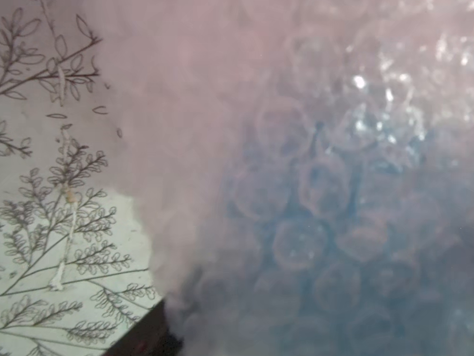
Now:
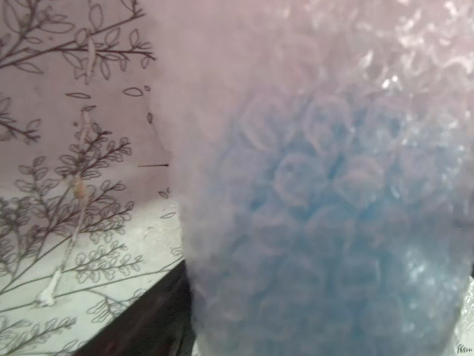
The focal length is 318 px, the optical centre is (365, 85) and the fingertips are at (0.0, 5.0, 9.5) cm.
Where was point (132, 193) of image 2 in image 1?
[113, 200]
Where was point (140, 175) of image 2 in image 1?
[117, 184]
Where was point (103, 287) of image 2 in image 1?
[100, 279]
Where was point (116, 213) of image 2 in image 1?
[102, 216]
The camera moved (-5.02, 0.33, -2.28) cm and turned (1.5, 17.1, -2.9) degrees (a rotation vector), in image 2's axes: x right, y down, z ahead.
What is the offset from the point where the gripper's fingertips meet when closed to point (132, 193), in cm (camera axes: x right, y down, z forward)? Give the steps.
In image 1: (113, 200)
Lens distortion: small
Corrected for the turn = (113, 200) rotated by (-1.5, -17.1, 2.9) degrees = (-112, 236)
Shift in x = -112 - 132 = -244 px
Pixels from centre = -112 - 365 = -477 px
Depth = (focal length * move right - pixels from centre * move ahead) / shift = (318 * (-5.02) - (-477) * (-2.28)) / (-244) = (-1596.36 - 1087.56) / (-244) = -2683.92 / (-244) = 11.0 cm
Right of the camera: about -8.1 cm
Down from the camera: about 3.5 cm
From the fingertips = (right, down, depth) - fingertips = (-8.1, 3.5, 11.0) - (0.0, 5.0, 9.5) = (-8.1, -1.5, 1.5) cm
Would the fingertips close on that exact spot? no
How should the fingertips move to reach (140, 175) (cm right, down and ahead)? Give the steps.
In image 1: (117, 184)
Lens distortion: small
Corrected for the turn = (117, 184) rotated by (-1.5, -17.1, 2.9) degrees = (-103, 212)
Shift in x = -103 - 140 = -243 px
Pixels from centre = -103 - 365 = -468 px
Depth = (focal length * move right - pixels from centre * move ahead) / shift = (318 * (-5.02) - (-468) * (-2.28)) / (-243) = (-1596.36 - 1067.04) / (-243) = -2663.4 / (-243) = 11.0 cm
Right of the camera: about -7.8 cm
Down from the camera: about 2.9 cm
From the fingertips = (right, down, depth) - fingertips = (-7.8, 2.9, 11.0) - (0.0, 5.0, 9.5) = (-7.8, -2.1, 1.5) cm
Would the fingertips close on that exact spot? no
